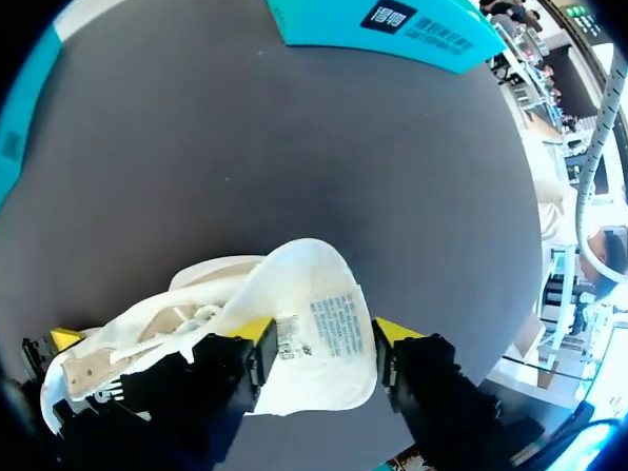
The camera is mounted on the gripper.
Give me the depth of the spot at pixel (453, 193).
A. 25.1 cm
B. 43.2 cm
A
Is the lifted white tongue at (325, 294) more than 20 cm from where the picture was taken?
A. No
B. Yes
A
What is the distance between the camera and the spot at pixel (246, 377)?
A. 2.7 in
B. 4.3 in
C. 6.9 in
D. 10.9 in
A
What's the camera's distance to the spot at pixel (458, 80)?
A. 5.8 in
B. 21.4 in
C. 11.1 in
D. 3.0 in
C
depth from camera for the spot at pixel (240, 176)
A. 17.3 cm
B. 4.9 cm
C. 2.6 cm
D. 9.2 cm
A
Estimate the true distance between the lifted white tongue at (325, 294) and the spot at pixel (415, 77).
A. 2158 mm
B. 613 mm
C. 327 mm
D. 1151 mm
C
